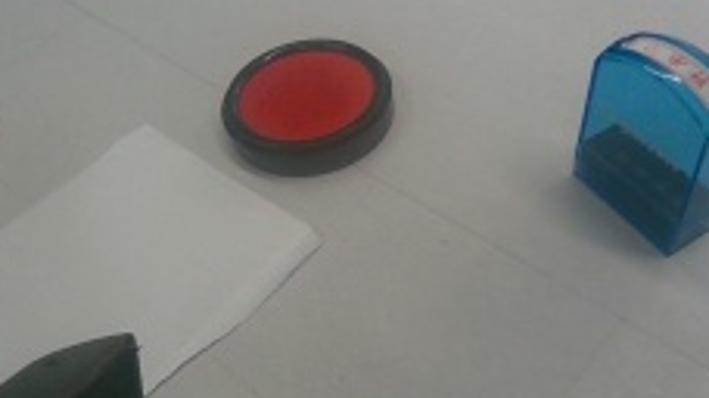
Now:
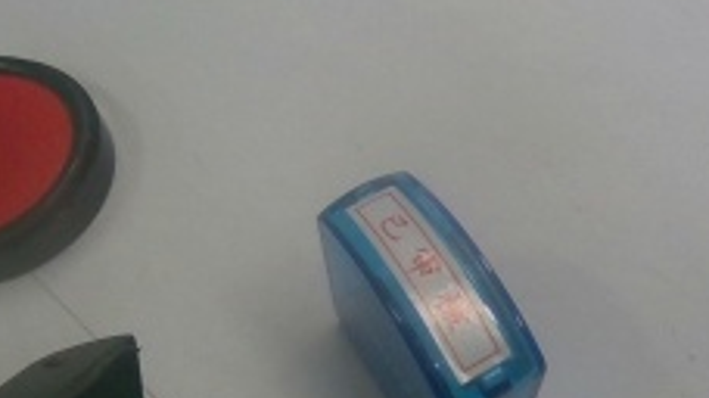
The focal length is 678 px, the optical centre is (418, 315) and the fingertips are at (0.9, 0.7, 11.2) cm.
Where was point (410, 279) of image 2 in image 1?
[670, 67]
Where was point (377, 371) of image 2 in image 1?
[607, 190]
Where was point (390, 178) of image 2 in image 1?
[637, 34]
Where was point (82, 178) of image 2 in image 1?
[383, 107]
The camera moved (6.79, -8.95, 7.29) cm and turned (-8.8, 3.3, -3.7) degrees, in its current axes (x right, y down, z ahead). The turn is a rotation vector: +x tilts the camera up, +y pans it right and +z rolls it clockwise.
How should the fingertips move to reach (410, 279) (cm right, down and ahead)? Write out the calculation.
Same point in image 1: (670, 67)
Lens distortion: small
With the camera's turn undone = (670, 67) rotated by (8.8, -3.3, 3.7) degrees = (662, -35)
Parallax in y = -35 − 279 = -314 px
Pixels from centre = -35 − 315 = -350 px
Depth = (focal length × move down − pixels from centre × move ahead) ÷ parallax = (678 × (-8.95) − (-350) × 7.29) ÷ (-314) = (-6068.1 − (-2551.5)) ÷ (-314) = -3516.6 ÷ (-314) = 11.2 cm
Right of the camera = (x − centre x) × depth ÷ focal length = (410 − 418) × 11.2 ÷ 678 = -0.1 cm
Down from the camera = (y − centre y) × depth ÷ focal length = (279 − 315) × 11.2 ÷ 678 = -0.6 cm
From the fingertips = (right, down, depth) − fingertips = (-0.1, -0.6, 11.2) − (0.9, 0.7, 11.2) = (-1.0, -1.3, 0.0) cm
Is that point where the fingertips would close? maybe
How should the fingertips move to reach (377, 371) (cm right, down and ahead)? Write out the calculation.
Same point in image 1: (607, 190)
Lens distortion: small
With the camera's turn undone = (607, 190) rotated by (8.8, -3.3, 3.7) degrees = (583, 93)
Parallax in y = 93 − 371 = -278 px
Pixels from centre = 93 − 315 = -222 px
Depth = (focal length × move down − pixels from centre × move ahead) ÷ parallax = (678 × (-8.95) − (-222) × 7.29) ÷ (-278) = (-6068.1 − (-1618.38)) ÷ (-278) = -4449.72 ÷ (-278) = 16.0 cm
Right of the camera = (x − centre x) × depth ÷ focal length = (377 − 418) × 16.0 ÷ 678 = -1.0 cm
Down from the camera = (y − centre y) × depth ÷ focal length = (371 − 315) × 16.0 ÷ 678 = 1.3 cm
From the fingertips = (right, down, depth) − fingertips = (-1.0, 1.3, 16.0) − (0.9, 0.7, 11.2) = (-1.9, 0.6, 4.8) cm
Is that point where the fingertips would close? no
